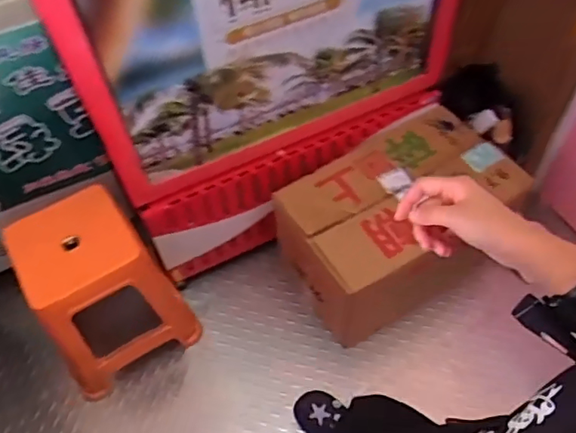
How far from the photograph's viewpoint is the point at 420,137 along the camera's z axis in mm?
1526

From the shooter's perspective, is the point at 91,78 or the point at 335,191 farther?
the point at 335,191

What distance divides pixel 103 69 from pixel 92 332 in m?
0.873

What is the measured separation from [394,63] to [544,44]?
0.522m

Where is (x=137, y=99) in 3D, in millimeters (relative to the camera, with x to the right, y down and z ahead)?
(-314, -245, 1146)

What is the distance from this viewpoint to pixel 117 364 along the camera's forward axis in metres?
1.498

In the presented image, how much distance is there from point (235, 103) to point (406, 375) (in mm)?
873

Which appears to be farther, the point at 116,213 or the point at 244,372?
the point at 244,372

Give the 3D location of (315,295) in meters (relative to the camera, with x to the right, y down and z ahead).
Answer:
(0.078, 0.222, 1.535)

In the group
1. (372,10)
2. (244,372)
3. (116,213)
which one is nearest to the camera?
(372,10)

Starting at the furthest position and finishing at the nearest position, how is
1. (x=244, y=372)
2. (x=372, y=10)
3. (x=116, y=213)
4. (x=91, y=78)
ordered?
1. (x=244, y=372)
2. (x=116, y=213)
3. (x=372, y=10)
4. (x=91, y=78)

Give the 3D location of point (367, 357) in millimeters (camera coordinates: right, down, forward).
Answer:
(229, 407, 1579)

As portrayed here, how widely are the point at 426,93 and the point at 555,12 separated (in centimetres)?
40.9

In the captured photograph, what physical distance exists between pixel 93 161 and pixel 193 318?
1.727 ft

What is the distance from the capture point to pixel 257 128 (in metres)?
1.381

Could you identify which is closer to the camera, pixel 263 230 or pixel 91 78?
pixel 91 78

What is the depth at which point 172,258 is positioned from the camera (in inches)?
61.82

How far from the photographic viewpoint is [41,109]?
1358mm

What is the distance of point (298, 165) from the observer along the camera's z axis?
1.521 m

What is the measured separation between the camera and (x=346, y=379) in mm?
1537

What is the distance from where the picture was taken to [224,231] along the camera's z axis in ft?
5.168

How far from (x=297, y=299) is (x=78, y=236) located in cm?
66.4

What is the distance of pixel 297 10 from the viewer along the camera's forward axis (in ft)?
3.792
